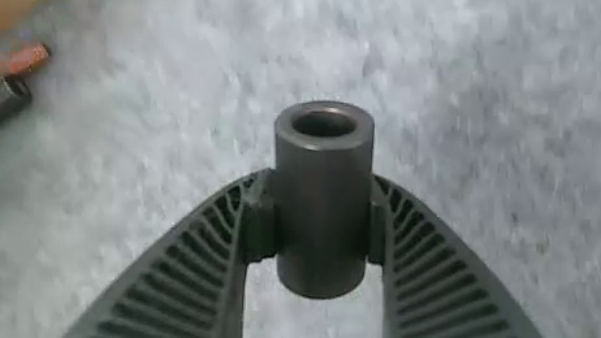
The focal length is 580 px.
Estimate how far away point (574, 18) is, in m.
0.241
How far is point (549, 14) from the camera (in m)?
0.244
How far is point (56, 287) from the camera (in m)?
0.232
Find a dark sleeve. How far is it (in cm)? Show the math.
Location: (324, 193)
Edges: (310, 298), (325, 100)
Apparent size = √((325 − 310)² + (298 − 100)²) = 199 px
Actual size ≈ 4.2 cm
Distance from the camera = focal length × actual size / apparent size = 580 × 4.2 / 199 = 12.2 cm
